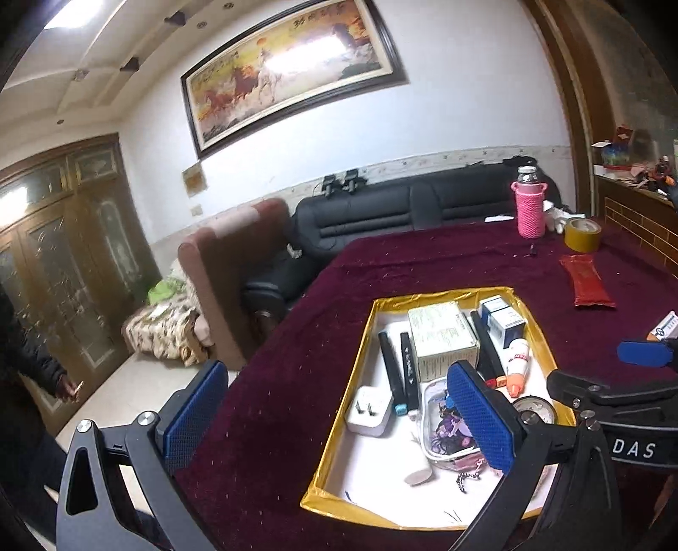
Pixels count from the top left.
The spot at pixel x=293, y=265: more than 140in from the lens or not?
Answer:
No.
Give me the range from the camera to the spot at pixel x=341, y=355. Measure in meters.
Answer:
About 0.384m from the camera.
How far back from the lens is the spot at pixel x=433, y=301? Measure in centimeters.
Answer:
It's about 38.9cm away.
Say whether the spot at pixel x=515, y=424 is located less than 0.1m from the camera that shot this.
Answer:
Yes.
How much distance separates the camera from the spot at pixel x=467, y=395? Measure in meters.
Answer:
It's 0.084m away.
